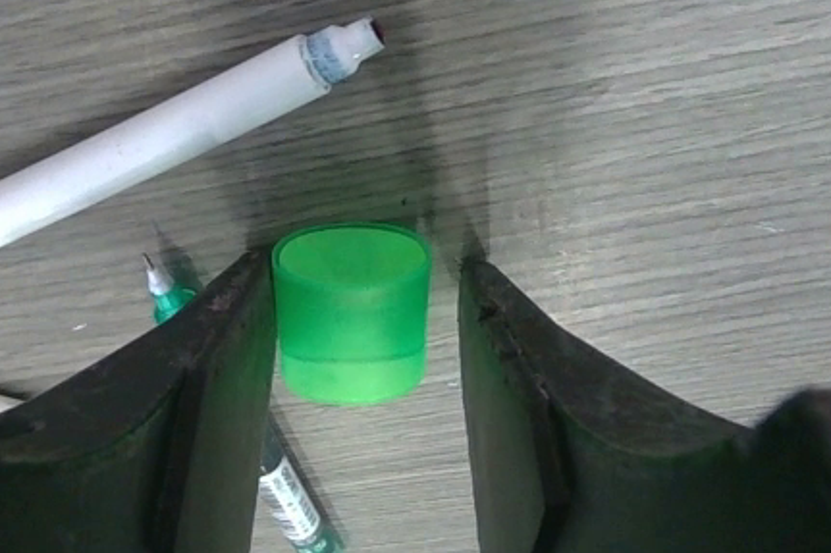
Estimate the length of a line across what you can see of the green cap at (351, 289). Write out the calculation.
Physical size ≈ 3.0 cm
Endpoints: (351, 224), (351, 403)
Size in pixels = 403 - 224 = 179 px
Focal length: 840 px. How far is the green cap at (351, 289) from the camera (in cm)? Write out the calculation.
Distance = focal length × physical size / size in pixels = 840 × 3.0 / 179 = 14.1 cm
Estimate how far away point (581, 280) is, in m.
0.15
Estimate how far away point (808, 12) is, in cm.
11.5
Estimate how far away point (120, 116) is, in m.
0.13
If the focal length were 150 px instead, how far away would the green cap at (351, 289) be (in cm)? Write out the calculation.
Distance = focal length × physical size / size in pixels = 150 × 3.0 / 179 = 2.5 cm
